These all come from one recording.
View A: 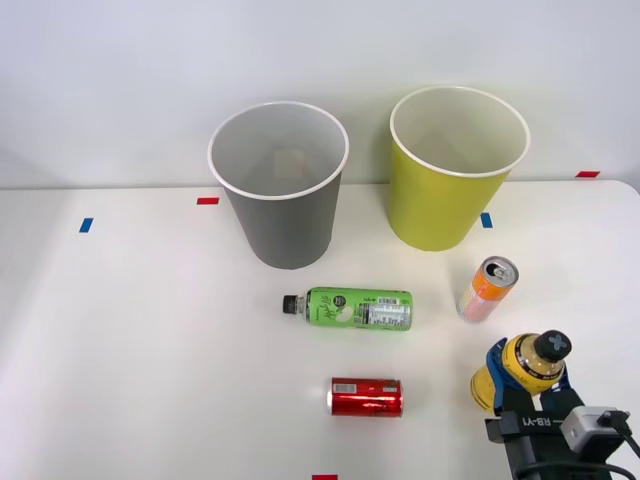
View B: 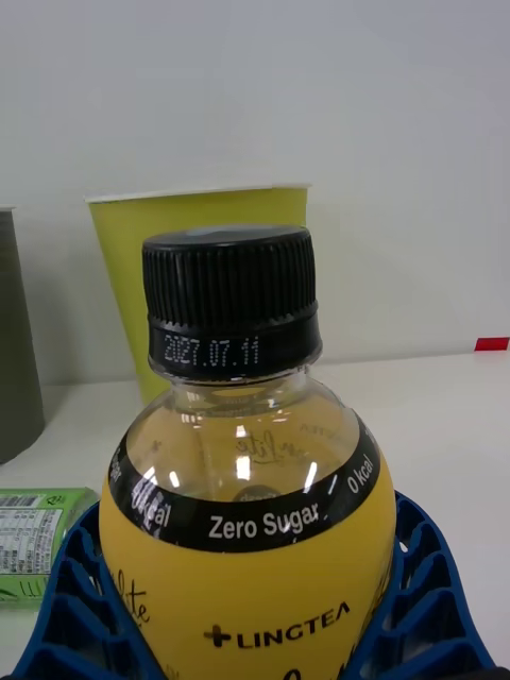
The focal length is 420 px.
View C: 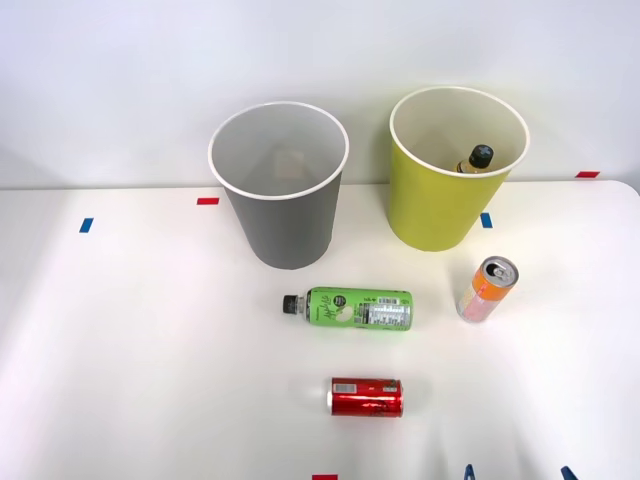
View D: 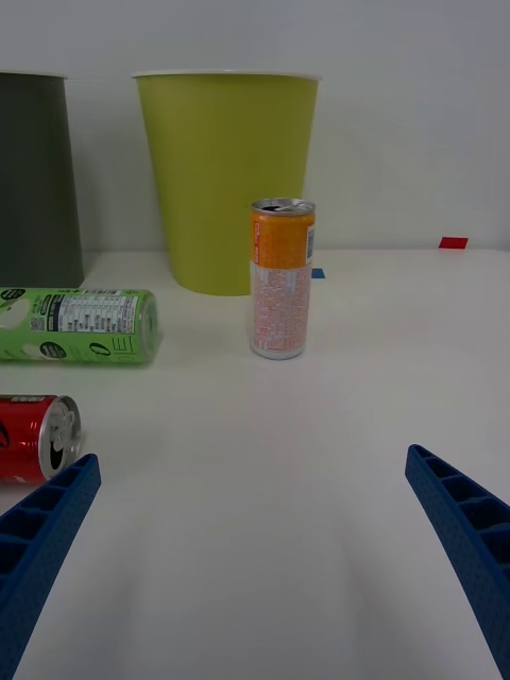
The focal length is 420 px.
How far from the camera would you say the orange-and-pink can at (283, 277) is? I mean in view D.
33.9 centimeters
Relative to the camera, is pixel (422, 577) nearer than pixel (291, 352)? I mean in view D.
yes
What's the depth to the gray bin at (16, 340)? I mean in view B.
39.4 centimeters
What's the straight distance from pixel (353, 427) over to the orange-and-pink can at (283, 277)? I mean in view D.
12.9 centimeters
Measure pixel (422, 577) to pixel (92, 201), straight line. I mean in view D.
61.0 centimeters
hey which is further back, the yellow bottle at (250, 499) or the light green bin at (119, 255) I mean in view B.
the light green bin
